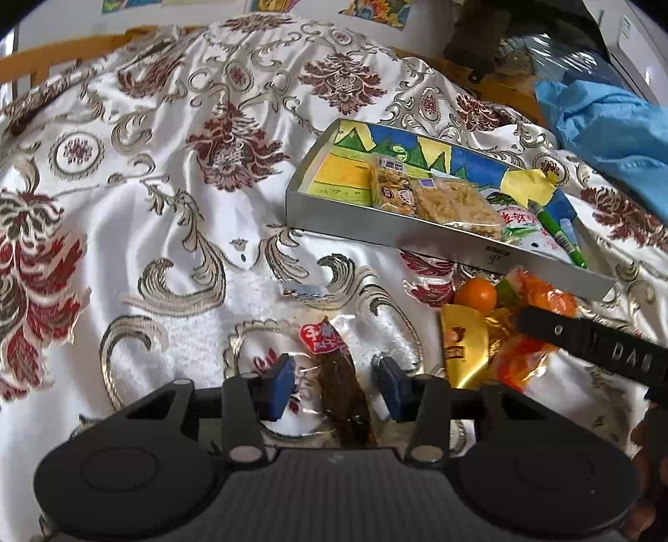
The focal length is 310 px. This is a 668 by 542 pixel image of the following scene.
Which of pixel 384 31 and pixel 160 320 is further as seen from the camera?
pixel 384 31

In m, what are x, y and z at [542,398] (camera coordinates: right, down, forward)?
(0.143, 0.076, 0.170)

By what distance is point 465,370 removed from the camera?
0.174 m

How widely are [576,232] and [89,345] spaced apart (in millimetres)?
492

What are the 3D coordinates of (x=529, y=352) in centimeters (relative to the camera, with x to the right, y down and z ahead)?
(12.4, 4.0, 16.9)

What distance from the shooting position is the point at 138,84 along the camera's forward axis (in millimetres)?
368

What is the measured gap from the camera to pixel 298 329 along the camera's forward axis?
6.75 inches

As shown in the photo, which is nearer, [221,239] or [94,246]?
[94,246]

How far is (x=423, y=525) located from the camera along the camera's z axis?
0.039 metres

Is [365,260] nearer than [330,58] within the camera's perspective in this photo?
Yes

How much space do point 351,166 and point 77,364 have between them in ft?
1.137

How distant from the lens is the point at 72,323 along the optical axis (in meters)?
0.113

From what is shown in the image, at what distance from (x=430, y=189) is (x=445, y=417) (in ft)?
0.871

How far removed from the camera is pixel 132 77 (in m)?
0.371

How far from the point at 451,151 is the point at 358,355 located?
14.84 inches

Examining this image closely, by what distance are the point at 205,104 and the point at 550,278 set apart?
0.461m

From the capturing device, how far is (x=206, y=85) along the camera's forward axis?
35.5cm

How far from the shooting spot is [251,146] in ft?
1.103

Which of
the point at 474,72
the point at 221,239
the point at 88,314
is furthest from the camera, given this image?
the point at 474,72

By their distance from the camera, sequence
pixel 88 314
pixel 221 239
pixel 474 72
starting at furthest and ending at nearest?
pixel 474 72 → pixel 221 239 → pixel 88 314

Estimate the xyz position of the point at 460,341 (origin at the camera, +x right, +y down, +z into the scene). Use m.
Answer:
(0.080, 0.034, 0.188)

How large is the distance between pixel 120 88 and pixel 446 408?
0.577 metres

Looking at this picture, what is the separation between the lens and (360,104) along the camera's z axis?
47.5 cm
